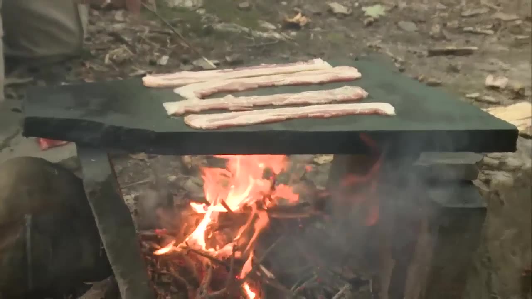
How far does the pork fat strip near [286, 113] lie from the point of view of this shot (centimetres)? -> 83 centimetres.
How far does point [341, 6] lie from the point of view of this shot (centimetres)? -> 125 centimetres.
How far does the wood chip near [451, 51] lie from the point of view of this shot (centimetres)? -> 134 centimetres.
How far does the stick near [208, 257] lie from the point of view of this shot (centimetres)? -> 97 centimetres.
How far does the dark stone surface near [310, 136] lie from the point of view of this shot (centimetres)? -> 79 centimetres.
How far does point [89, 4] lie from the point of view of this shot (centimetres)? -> 112 centimetres.
